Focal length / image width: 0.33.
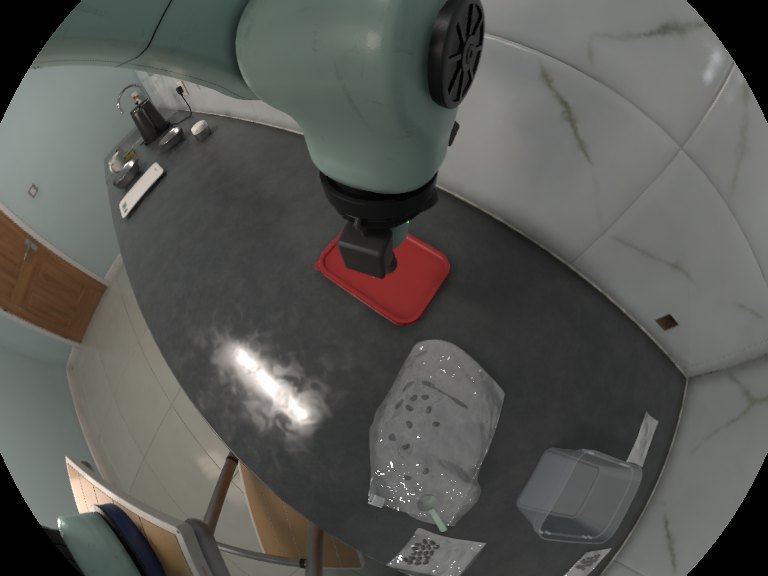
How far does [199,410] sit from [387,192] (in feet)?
1.451

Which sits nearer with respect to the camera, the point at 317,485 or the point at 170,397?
the point at 317,485

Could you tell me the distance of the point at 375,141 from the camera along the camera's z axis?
0.274 feet

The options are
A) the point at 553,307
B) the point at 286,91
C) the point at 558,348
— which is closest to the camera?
the point at 286,91

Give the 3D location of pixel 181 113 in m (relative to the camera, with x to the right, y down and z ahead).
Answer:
(-1.098, -0.946, 0.808)

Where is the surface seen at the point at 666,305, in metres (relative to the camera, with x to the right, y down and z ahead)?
(0.505, 0.031, 0.242)

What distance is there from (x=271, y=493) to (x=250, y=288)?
103.3cm

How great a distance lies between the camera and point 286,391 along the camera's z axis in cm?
32.2

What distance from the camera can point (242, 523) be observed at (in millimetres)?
786

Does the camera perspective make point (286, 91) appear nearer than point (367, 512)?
Yes

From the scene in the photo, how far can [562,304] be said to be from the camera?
1.160ft

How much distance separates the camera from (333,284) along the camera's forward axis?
0.382 m

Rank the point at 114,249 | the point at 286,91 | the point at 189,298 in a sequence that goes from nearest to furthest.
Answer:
the point at 286,91, the point at 189,298, the point at 114,249

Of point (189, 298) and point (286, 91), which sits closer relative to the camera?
point (286, 91)

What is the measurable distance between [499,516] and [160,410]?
1.844 metres

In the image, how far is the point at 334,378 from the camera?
32.9cm

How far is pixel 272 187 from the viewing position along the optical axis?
18.70 inches

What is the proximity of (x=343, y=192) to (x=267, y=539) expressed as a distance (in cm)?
145.5

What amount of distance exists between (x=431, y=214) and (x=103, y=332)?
280.2cm

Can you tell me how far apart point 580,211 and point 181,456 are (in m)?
1.994

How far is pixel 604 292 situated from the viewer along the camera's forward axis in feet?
1.153

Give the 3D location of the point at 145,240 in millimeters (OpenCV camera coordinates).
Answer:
(-647, -129, 456)

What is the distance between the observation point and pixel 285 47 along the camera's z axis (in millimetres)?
49
